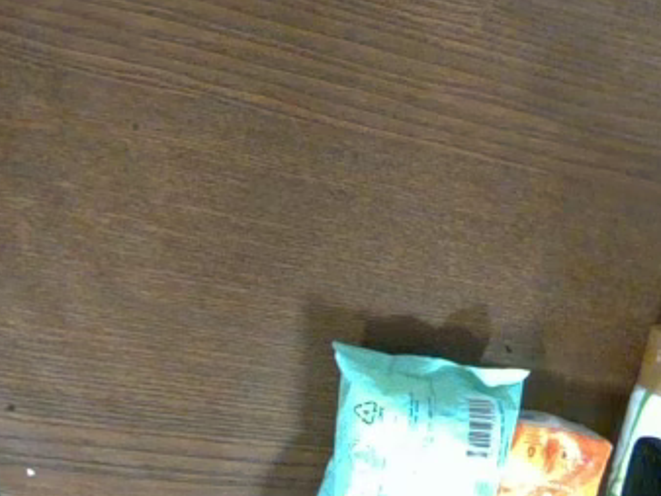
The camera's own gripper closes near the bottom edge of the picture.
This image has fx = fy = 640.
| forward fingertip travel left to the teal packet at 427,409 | 125 millimetres. |
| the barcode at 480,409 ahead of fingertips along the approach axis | 129 millimetres. |
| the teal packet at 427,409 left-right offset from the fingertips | 44 millimetres right. |
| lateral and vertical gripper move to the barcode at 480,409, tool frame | 66 millimetres right, 95 millimetres down. |
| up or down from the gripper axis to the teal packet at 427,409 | Down. |
